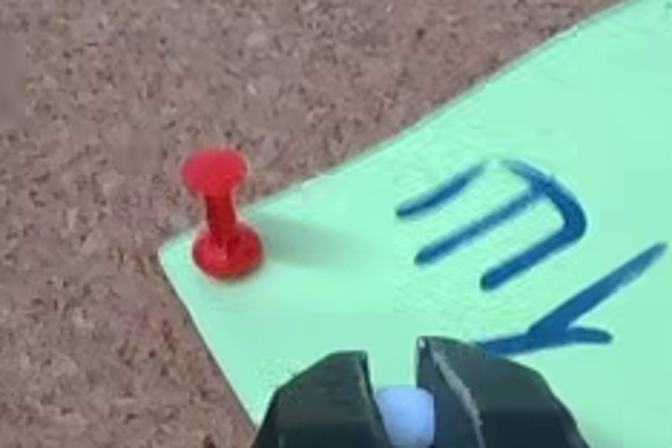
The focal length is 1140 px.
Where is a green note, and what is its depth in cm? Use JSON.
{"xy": [647, 228], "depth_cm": 12.1}
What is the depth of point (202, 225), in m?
0.133
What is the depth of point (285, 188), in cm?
13.5
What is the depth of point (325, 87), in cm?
14.5
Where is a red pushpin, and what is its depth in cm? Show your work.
Pixel: (222, 216)
Opposite edges: (213, 151), (232, 279)
Span in the image = √((232 − 213)² + (279 − 151)²) = 129 px
Actual span ≈ 1.4 cm
Distance = focal length × actual span / span in the image = 1140 × 1.4 / 129 = 12.4 cm
